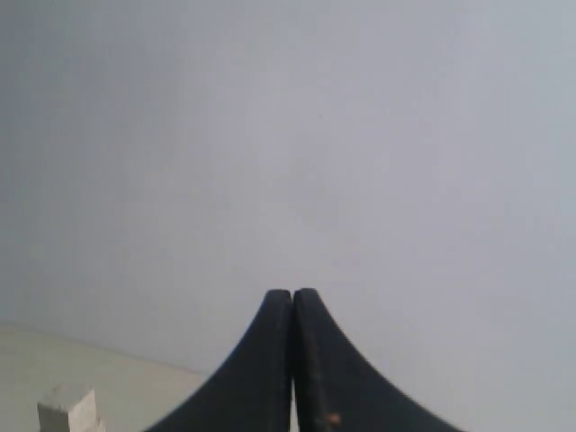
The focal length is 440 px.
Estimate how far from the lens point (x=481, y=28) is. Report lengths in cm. Depth: 59.4 centimeters.
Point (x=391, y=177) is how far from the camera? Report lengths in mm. Estimated at 678 millimeters.
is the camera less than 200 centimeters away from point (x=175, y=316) yes
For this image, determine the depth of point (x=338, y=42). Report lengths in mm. About 660 millimeters.
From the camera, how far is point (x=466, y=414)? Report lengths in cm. About 72.3 centimeters from the camera.
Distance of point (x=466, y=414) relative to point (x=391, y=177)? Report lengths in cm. My estimate is 40.5 centimeters.
